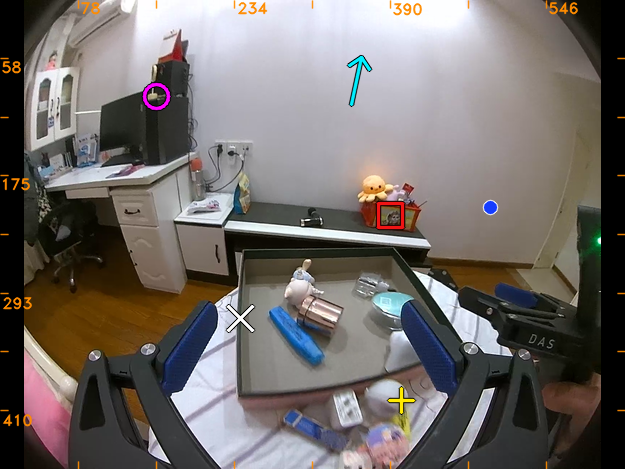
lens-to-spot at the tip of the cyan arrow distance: 37.5 inches
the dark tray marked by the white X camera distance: 10.3 inches
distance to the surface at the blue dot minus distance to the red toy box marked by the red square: 7.3 inches
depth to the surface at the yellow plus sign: 6.2 inches
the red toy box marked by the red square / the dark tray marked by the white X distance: 45.2 inches
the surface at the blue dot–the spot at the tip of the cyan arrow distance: 61.3 inches
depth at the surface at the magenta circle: 29.9 inches
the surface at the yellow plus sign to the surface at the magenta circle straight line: 53.6 inches
